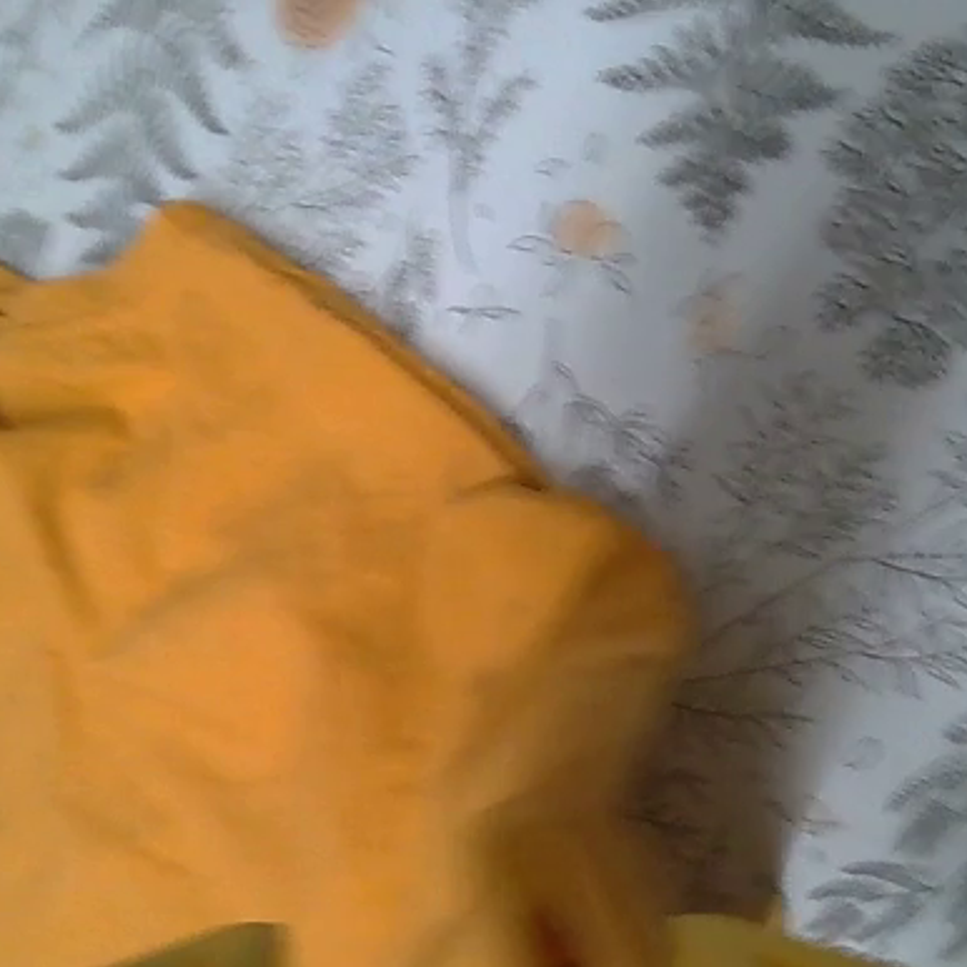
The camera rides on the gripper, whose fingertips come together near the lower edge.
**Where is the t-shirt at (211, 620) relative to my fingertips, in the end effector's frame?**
7.6 centimetres to the left / 5.9 centimetres down / 19.1 centimetres forward

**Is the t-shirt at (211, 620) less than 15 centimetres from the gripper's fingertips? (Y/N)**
N

